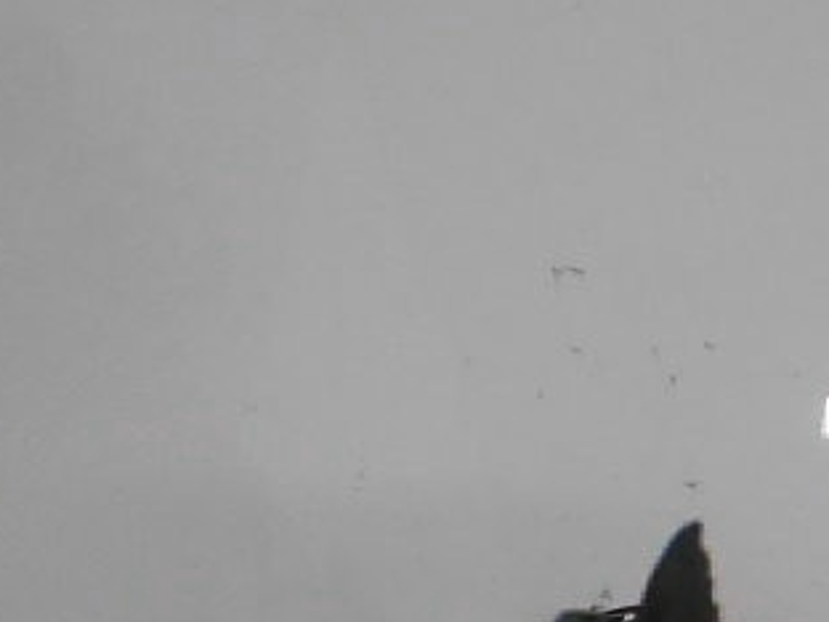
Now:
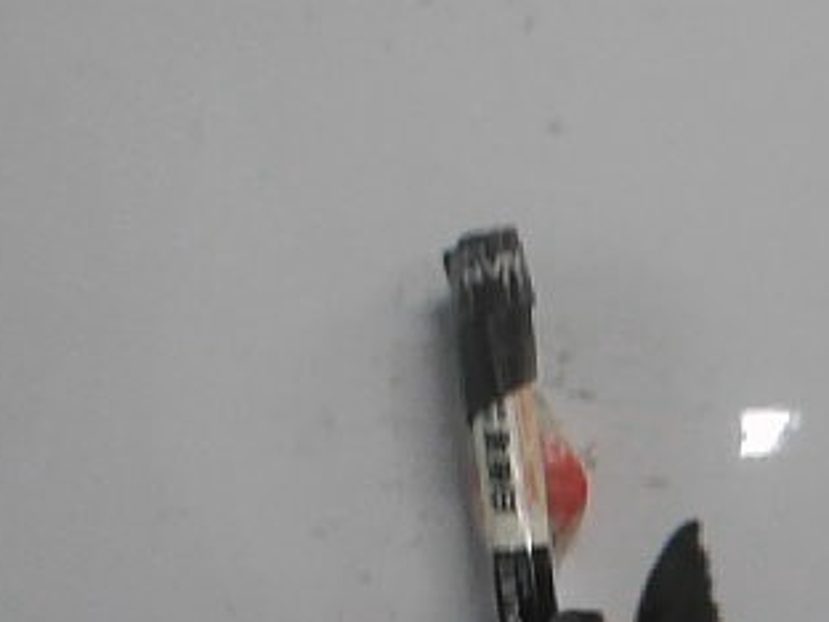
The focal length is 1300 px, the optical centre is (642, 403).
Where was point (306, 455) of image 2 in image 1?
out of view
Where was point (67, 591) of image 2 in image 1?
out of view
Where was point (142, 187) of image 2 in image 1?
[314, 529]
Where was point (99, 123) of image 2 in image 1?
[277, 465]
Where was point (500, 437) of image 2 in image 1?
out of view
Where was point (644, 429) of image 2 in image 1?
out of view
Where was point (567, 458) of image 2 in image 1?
out of view
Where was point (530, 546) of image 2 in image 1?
out of view
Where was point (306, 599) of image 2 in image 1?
out of view
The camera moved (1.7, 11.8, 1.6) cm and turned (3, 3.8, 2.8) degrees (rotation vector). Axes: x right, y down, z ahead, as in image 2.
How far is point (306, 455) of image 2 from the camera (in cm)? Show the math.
In image 1: out of view, so can't triangulate
Estimated depth ≈ 34.0 cm
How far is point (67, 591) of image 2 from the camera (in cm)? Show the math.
In image 1: out of view, so can't triangulate
Estimated depth ≈ 33.7 cm
